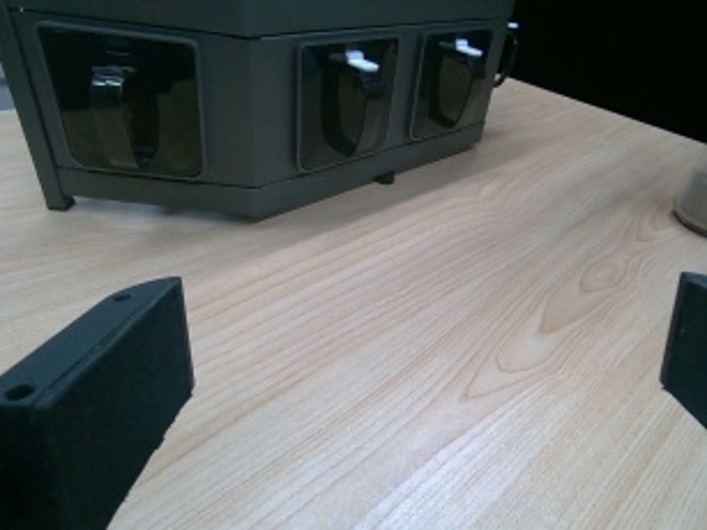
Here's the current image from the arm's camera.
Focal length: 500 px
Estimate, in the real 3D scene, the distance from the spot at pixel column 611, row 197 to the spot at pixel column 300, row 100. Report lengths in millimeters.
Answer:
325 mm.
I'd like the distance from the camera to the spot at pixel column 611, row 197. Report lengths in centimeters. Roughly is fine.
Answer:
48 cm.
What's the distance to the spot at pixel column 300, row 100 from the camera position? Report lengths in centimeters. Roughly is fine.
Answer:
35 cm.
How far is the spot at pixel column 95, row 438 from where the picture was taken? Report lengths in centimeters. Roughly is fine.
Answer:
7 cm.
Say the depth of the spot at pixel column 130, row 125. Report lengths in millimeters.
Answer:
320 mm.
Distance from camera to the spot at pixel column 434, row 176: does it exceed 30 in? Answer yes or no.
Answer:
No.
